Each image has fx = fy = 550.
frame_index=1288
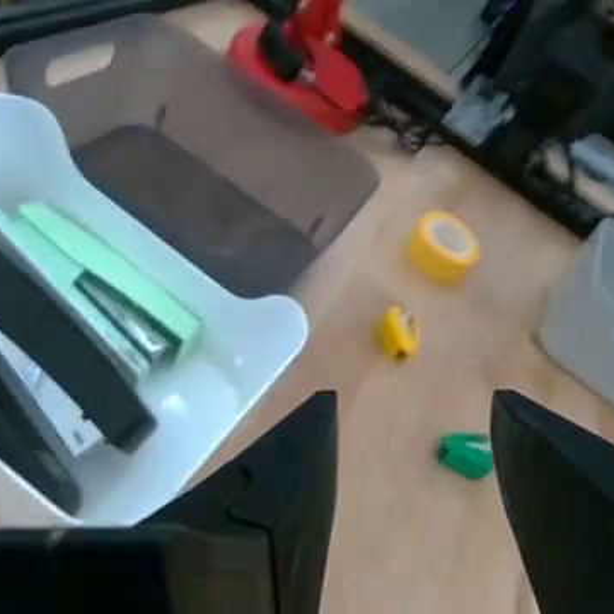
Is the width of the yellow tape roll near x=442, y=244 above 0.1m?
No.
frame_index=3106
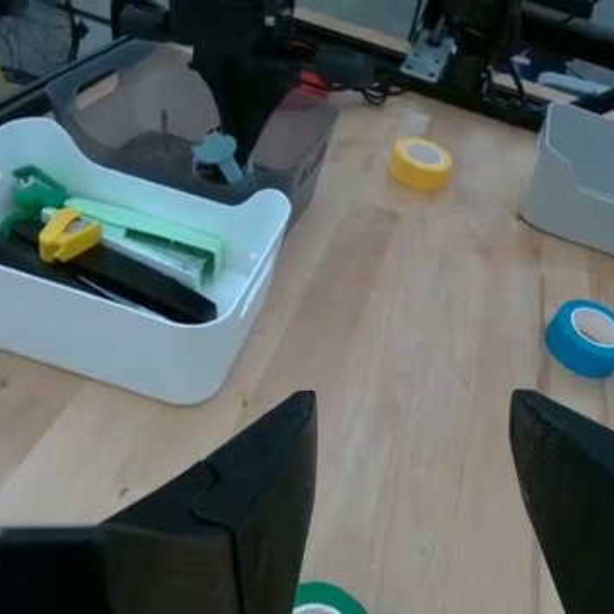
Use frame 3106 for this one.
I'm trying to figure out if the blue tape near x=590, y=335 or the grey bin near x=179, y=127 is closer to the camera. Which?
The blue tape.
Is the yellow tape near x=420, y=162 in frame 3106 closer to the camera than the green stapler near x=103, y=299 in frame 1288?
No.
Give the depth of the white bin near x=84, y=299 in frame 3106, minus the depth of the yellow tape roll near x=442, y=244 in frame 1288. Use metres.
-0.191m.
